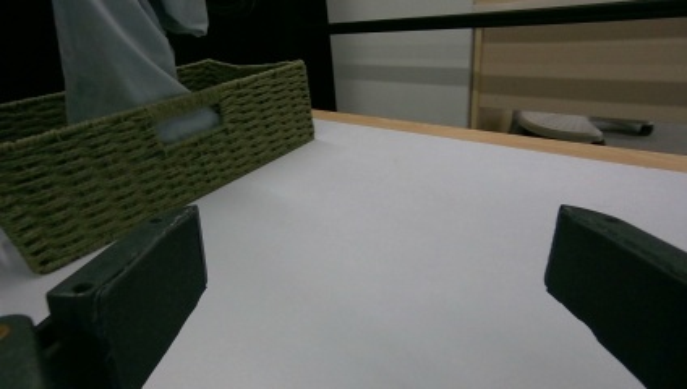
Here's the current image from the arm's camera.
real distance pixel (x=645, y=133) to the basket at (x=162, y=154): 210 centimeters
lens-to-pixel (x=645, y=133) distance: 167 centimeters
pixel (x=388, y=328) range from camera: 23 centimeters
